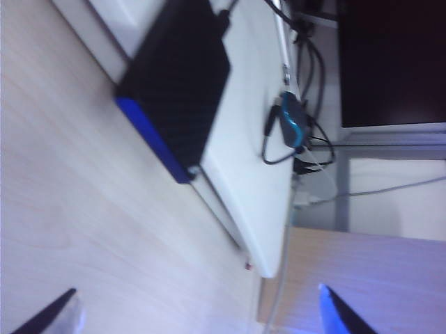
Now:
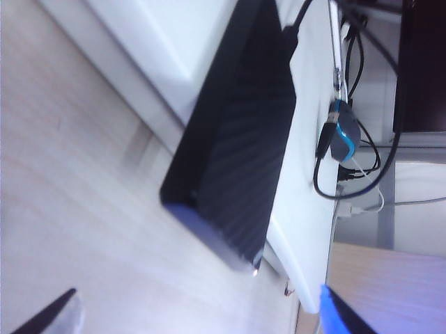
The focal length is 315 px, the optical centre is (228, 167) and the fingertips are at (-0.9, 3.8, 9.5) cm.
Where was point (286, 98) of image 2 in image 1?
[220, 63]
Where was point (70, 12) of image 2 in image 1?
out of view
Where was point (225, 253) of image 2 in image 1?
[164, 154]
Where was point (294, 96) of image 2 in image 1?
[227, 63]
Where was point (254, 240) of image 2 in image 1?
[190, 156]
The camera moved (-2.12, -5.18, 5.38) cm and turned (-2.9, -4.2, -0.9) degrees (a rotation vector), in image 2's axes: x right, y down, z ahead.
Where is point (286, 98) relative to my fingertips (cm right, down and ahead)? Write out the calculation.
Match in image 1: (220, 63)
Lens distortion: small
Without the rotation = (220, 63) rotated by (2.9, 4.2, 0.9) degrees = (245, 45)
Shift in y = 45 - 98 = -53 px
Pixels from centre = 45 - 167 = -122 px
Depth = (focal length · move down - pixels from centre · move ahead) / shift = (315 · (-5.18) - (-122) · 5.38) / (-53) = (-1631.7 - (-656.36)) / (-53) = -975.34 / (-53) = 18.4 cm
Right of the camera = (x - centre x) · depth / focal length = (286 - 228) · 18.4 / 315 = 3.4 cm
Down from the camera = (y - centre y) · depth / focal length = (98 - 167) · 18.4 / 315 = -4.0 cm
Offset = (right, down, depth) - fingertips = (3.4, -4.0, 18.4) - (-0.9, 3.8, 9.5) = (4.3, -7.8, 8.9) cm
Between the fingers? no
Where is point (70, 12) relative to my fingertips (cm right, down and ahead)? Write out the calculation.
Match in image 1: out of view, so can't triangulate
Depth by eye ≈ 11.8 cm
Right of the camera = (x - centre x) · depth / focal length = (70 - 228) · 11.8 / 315 = -5.9 cm
Down from the camera = (y - centre y) · depth / focal length = (12 - 167) · 11.8 / 315 = -5.8 cm
Offset = (right, down, depth) - fingertips = (-5.9, -5.8, 11.8) - (-0.9, 3.8, 9.5) = (-5.0, -9.6, 2.3) cm
Between the fingers? no
